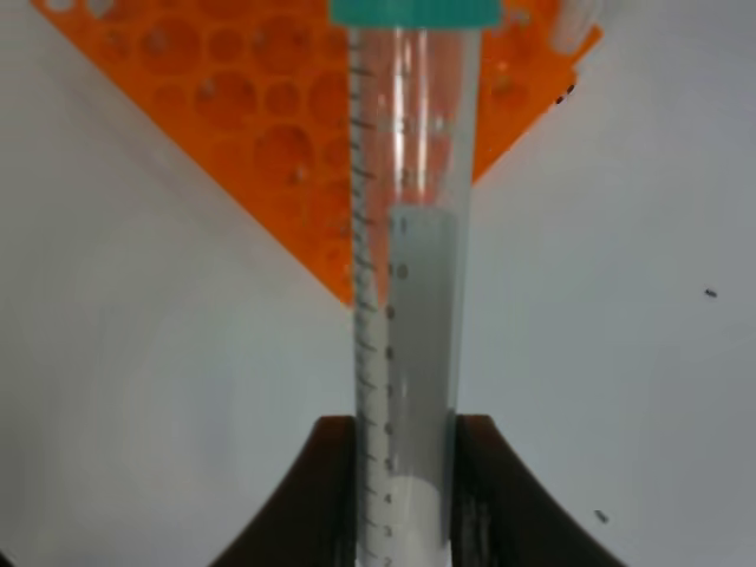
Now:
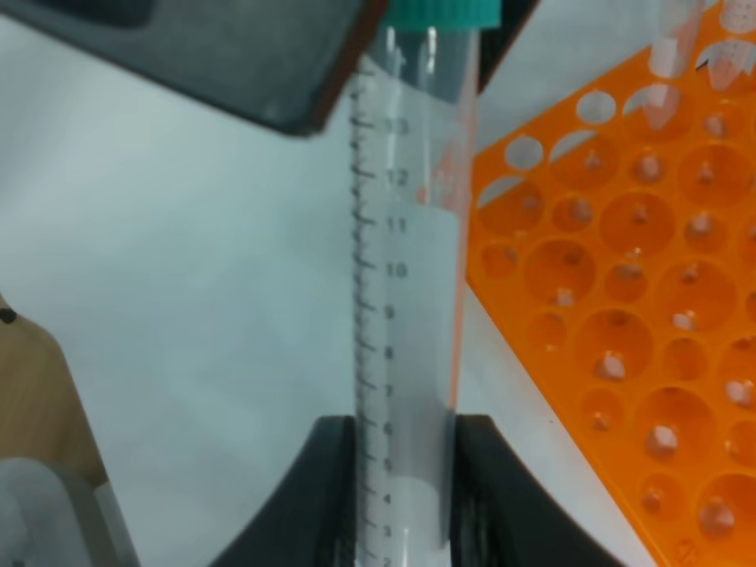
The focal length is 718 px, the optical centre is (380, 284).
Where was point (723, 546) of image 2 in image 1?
[341, 271]
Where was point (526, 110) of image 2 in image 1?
out of view
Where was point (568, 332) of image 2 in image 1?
[197, 130]
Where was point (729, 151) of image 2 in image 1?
out of view
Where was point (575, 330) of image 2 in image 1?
[203, 127]
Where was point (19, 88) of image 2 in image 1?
out of view
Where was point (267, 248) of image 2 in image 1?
out of view
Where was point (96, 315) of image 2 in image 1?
out of view
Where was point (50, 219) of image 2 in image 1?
out of view
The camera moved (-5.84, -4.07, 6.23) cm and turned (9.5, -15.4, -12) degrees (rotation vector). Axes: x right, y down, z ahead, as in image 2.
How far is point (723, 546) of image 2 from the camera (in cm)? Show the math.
Match in image 1: (341, 271)
Lens distortion: small
Without the rotation = (341, 271) rotated by (-9.5, 15.4, 12) degrees = (527, 404)
Parallax in x = 527 − 723 = -196 px
Pixels from centre = 527 − 380 = 147 px
Depth = (focal length × move right − pixels from centre × move ahead) / parallax = (718 × (-5.84) − 147 × 6.23) / (-196) = (-4193.12 − 915.81) / (-196) = -5108.93 / (-196) = 26.1 cm
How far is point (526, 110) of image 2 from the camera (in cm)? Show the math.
Match in image 1: out of view, so can't triangulate
Estimated depth ≈ 35.3 cm
